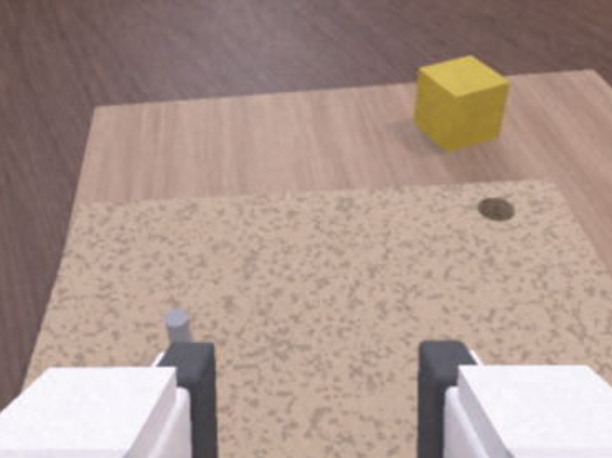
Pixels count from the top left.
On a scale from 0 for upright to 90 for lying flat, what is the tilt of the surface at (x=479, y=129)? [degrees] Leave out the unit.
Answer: 0
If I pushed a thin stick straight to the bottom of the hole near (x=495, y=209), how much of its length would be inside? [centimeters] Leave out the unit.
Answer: 0.8
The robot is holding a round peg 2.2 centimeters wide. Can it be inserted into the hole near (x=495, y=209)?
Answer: no
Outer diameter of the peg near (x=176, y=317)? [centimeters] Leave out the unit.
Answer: 0.6
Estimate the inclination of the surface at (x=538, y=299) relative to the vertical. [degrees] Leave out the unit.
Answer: 90
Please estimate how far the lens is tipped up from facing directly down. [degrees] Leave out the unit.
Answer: 49
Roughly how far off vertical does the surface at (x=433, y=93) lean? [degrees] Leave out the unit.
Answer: 1
